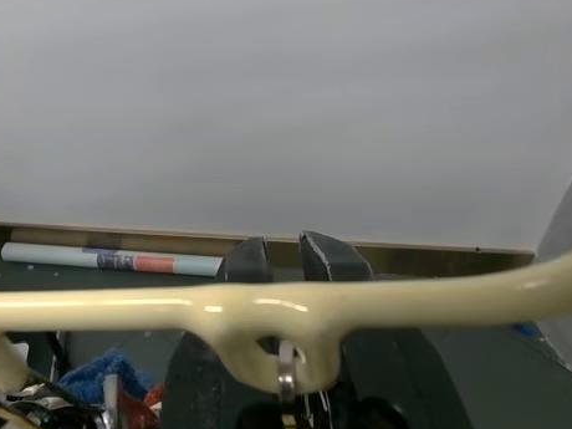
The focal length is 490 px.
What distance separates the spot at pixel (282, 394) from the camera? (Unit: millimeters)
65 mm
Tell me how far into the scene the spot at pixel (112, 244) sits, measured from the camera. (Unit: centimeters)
116.6 cm
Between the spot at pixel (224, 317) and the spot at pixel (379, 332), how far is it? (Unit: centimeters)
2.4 cm
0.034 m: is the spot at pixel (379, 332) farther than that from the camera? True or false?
true
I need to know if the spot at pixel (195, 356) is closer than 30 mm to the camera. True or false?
false
